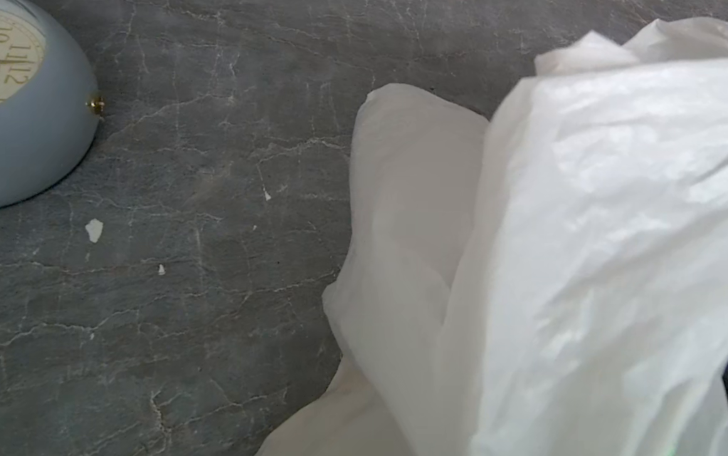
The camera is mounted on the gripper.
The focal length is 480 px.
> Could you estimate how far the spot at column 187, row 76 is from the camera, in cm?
Its depth is about 28.6 centimeters.
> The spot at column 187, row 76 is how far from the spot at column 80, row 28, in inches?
~2.3 inches
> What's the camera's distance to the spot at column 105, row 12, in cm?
About 29.8 centimeters from the camera.
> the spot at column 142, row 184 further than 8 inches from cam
Yes.
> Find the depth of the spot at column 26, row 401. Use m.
0.225 meters or so.
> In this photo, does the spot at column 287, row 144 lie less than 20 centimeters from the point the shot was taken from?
No.
